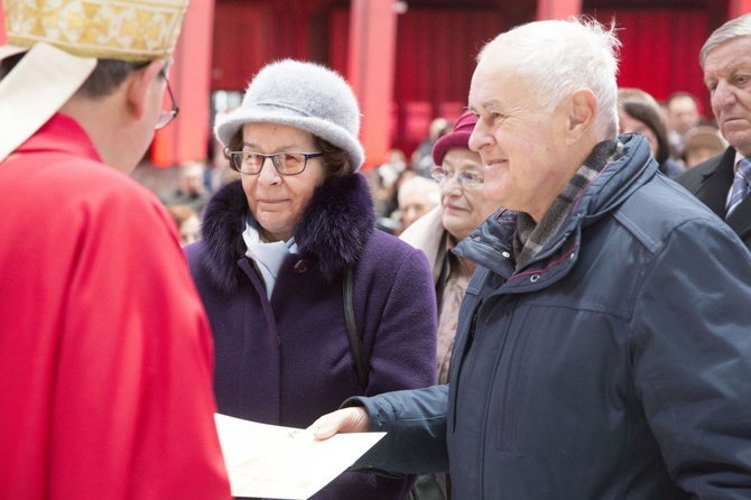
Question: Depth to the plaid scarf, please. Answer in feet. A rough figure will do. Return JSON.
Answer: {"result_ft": 6}

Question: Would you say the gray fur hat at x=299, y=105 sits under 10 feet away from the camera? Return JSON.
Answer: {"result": true}

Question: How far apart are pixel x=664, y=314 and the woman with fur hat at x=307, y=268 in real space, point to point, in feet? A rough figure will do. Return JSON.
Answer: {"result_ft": 2}

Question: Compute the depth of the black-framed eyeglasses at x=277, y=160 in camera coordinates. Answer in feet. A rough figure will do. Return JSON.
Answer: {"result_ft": 7}

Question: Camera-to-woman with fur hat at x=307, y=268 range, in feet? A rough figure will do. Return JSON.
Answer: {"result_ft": 7}

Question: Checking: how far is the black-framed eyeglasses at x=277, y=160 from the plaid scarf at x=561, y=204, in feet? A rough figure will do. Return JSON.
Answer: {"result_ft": 2}

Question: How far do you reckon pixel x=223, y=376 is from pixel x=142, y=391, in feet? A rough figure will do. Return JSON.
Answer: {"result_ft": 2}

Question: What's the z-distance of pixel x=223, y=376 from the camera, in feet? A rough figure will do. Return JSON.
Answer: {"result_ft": 7}

